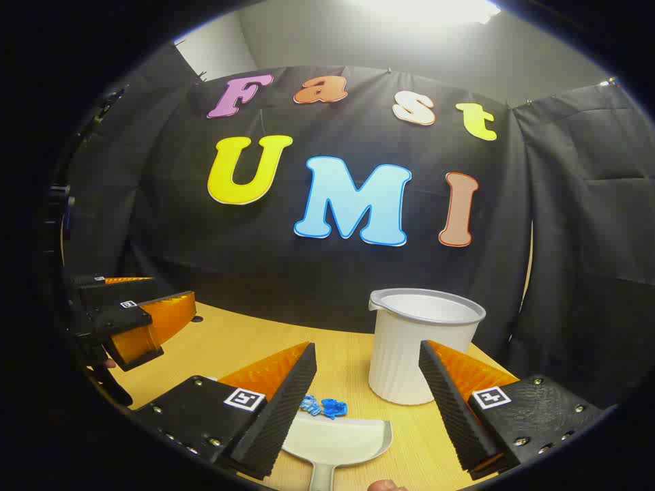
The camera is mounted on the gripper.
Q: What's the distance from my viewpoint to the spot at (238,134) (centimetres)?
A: 71.5 cm
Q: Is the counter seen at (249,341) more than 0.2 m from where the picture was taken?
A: Yes
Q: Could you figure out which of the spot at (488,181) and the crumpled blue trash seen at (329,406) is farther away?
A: The spot at (488,181)
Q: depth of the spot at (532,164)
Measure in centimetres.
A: 57.1 cm
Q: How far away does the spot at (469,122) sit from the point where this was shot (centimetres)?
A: 65.9 cm
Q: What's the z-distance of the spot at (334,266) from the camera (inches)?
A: 27.2 in
